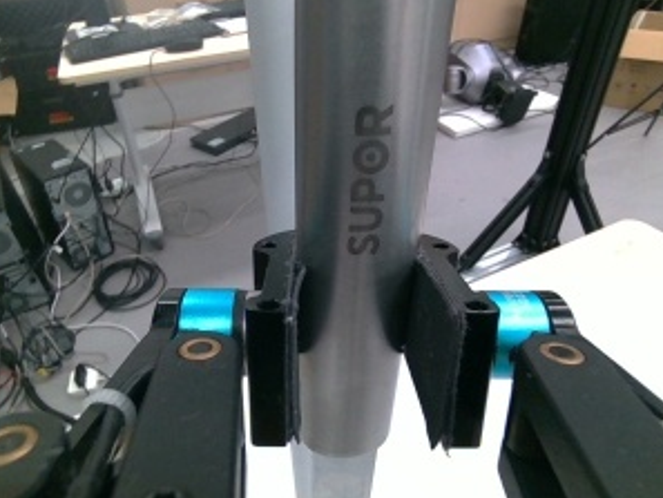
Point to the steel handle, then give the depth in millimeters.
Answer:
(367, 184), 83 millimeters

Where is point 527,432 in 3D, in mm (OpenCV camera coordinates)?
(29, 27, 73)

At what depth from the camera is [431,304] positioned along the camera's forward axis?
8.7cm

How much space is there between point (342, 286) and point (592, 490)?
50mm

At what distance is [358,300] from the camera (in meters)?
0.09

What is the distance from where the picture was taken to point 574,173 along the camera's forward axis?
1.43 m

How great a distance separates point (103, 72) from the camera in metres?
1.23

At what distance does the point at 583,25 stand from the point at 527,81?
131.5cm

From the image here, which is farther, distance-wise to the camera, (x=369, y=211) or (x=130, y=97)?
(x=130, y=97)

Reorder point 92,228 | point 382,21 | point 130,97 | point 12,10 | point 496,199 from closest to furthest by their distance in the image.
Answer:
point 382,21, point 92,228, point 130,97, point 496,199, point 12,10

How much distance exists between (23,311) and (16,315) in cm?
2.8

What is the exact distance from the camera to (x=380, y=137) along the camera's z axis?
0.08 meters

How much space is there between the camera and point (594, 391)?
0.211ft

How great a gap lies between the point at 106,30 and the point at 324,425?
168.9 cm

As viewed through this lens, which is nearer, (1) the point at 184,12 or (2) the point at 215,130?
(1) the point at 184,12

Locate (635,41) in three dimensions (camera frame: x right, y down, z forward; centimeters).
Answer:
(141.4, -97.2, 233.1)

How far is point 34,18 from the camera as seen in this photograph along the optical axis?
2193mm

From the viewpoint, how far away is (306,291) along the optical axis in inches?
3.73
